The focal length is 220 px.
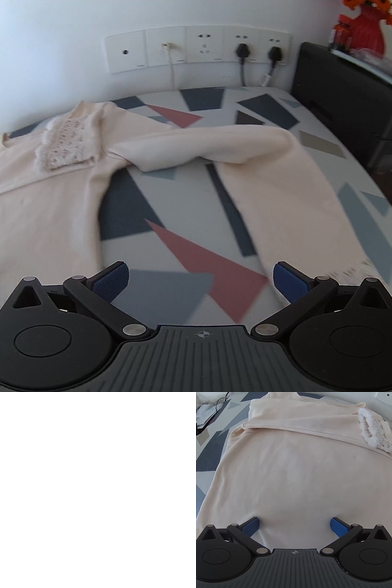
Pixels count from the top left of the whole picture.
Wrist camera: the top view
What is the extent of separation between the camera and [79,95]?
445 mm

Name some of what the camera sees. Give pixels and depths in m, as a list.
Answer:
- bed [200, 241]: 0.226 m

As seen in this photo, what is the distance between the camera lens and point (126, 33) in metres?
0.370

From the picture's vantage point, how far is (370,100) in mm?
276

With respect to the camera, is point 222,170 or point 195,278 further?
point 222,170

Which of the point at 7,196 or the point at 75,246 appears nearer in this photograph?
the point at 75,246

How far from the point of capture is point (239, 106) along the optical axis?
422mm

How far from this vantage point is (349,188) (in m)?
0.276

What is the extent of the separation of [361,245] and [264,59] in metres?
0.467

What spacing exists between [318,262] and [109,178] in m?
0.263

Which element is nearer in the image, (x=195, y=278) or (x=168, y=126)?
(x=195, y=278)

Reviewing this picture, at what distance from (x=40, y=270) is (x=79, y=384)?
220mm

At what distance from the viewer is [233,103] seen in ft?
1.416

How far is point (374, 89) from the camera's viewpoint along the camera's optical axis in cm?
25.7

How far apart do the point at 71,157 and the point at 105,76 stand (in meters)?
0.266

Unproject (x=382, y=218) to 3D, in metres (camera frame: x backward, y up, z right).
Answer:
(-0.238, -0.027, 0.264)

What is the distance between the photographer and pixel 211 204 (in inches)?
10.18

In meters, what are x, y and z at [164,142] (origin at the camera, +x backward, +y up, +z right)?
(-0.280, 0.068, -0.039)
